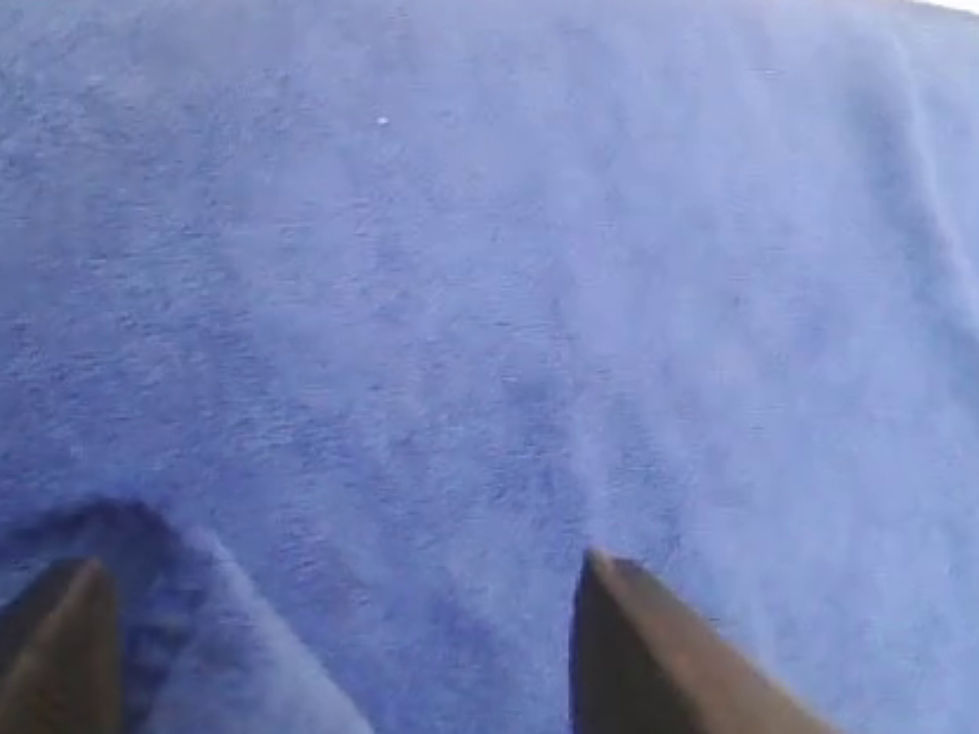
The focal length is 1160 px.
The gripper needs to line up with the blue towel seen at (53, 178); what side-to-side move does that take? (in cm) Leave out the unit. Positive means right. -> -4.0
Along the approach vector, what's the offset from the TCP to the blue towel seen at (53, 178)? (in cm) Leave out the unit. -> 5.6
